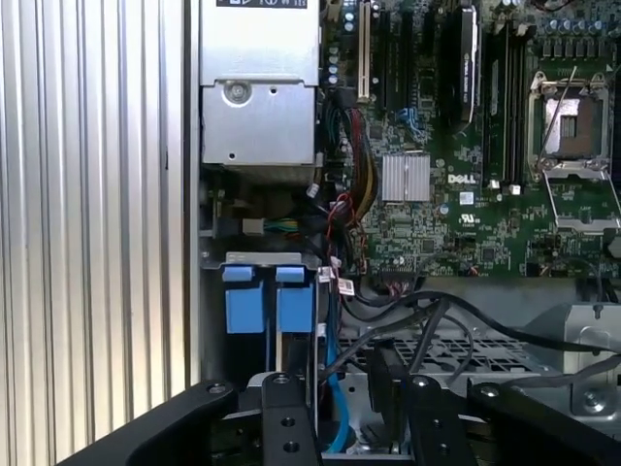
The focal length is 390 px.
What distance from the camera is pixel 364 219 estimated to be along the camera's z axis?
360 mm

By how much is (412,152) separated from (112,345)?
1.141ft

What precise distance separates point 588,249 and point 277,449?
39.4 centimetres

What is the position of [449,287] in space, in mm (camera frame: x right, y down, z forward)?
(137, 49, 375)

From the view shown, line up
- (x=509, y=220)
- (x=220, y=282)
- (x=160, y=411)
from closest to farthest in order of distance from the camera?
(x=160, y=411)
(x=220, y=282)
(x=509, y=220)

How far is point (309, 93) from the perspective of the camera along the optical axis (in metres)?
0.21

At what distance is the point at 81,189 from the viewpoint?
37.4 centimetres

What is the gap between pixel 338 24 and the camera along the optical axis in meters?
0.35

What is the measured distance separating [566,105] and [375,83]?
18.1cm

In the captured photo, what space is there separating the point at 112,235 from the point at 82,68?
0.540ft

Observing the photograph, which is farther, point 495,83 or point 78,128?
point 78,128

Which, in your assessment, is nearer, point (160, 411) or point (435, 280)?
point (160, 411)

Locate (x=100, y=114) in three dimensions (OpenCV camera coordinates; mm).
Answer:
(-204, -121, 371)

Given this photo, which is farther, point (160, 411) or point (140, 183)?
point (140, 183)

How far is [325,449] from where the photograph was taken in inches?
9.13

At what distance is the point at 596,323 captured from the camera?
285 millimetres

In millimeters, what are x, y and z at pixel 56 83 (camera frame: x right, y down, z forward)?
(-246, -151, 369)

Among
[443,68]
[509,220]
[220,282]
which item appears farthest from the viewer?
[509,220]

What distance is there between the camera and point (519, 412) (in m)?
0.10

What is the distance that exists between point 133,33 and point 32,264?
24.7 cm

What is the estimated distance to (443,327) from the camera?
376 millimetres

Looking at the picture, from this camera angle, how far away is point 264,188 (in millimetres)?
352

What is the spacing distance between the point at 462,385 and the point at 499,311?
12.0 cm
